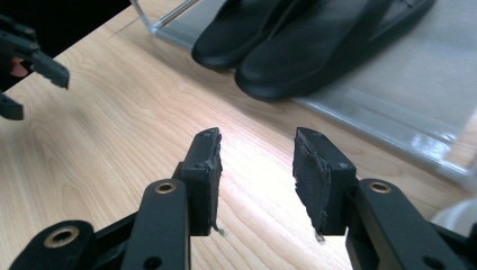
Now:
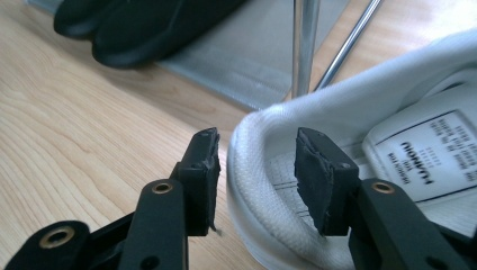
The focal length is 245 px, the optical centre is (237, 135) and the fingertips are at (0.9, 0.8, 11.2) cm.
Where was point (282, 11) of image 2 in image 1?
[428, 62]
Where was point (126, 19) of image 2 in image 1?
[269, 56]
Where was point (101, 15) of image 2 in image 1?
[240, 50]
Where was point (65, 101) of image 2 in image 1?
[194, 123]
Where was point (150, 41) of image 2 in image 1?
[300, 77]
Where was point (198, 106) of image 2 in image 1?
[342, 145]
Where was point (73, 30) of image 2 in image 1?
[212, 61]
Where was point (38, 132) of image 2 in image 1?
[168, 149]
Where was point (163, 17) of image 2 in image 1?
[313, 56]
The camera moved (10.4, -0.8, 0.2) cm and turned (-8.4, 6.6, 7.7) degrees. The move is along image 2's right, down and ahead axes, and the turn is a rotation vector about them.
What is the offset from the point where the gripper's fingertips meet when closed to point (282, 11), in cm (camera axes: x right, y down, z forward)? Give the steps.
Same point in image 1: (428, 62)
Lens distortion: small
Corrected for the turn = (428, 62) rotated by (8.4, -6.6, -7.7) degrees = (383, 5)
Disparity in x = 383 - 282 = 101 px
Pixels from centre = 383 - 237 = 146 px
Depth = (focal length * move right - pixels from centre * move ahead) / disparity = (245 * 10.4 - 146 * 0.2) / 101 = (2548 - 29.2) / 101 = 2518.8 / 101 = 24.9 cm
Right of the camera = (x - centre x) * depth / focal length = (282 - 237) * 24.9 / 245 = 4.6 cm
Down from the camera = (y - centre y) * depth / focal length = (11 - 135) * 24.9 / 245 = -12.6 cm
From the fingertips = (right, down, depth) - fingertips = (4.6, -12.6, 24.9) - (0.9, 0.8, 11.2) = (3.7, -13.4, 13.7) cm
Between the fingers? no
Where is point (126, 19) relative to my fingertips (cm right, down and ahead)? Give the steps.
Same point in image 1: (269, 56)
Lens distortion: small
Corrected for the turn = (269, 56) rotated by (8.4, -6.6, -7.7) degrees = (228, 13)
Disparity in x = 228 - 126 = 102 px
Pixels from centre = 228 - 237 = -9 px
Depth = (focal length * move right - pixels from centre * move ahead) / disparity = (245 * 10.4 - (-9) * 0.2) / 102 = (2548 - (-1.8)) / 102 = 2549.8 / 102 = 25.0 cm
Right of the camera = (x - centre x) * depth / focal length = (126 - 237) * 25.0 / 245 = -11.3 cm
Down from the camera = (y - centre y) * depth / focal length = (19 - 135) * 25.0 / 245 = -11.8 cm
From the fingertips = (right, down, depth) - fingertips = (-11.3, -11.8, 25.0) - (0.9, 0.8, 11.2) = (-12.2, -12.6, 13.8) cm
Between the fingers? no
